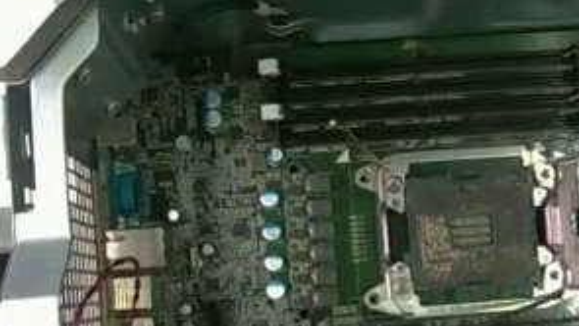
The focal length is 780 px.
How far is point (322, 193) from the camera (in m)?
0.355
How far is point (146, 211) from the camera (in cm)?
35.5
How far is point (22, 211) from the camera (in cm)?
22.1
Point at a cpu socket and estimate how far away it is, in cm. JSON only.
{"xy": [477, 220], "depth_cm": 35.8}
